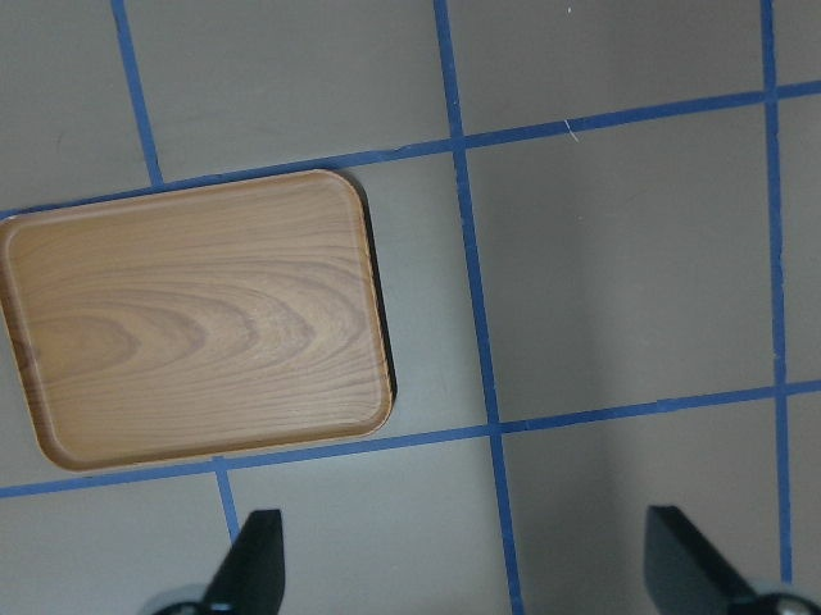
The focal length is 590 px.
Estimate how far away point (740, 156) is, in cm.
46.4
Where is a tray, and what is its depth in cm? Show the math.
Pixel: (198, 320)
Edge pixels: (15, 351), (377, 297)
Apparent size = √((377 - 15)² + (351 - 297)²) = 366 px
Physical size ≈ 31.1 cm
Distance = focal length × physical size / apparent size = 590 × 31.1 / 366 = 50.1 cm
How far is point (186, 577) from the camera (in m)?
0.543
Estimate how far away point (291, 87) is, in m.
0.461
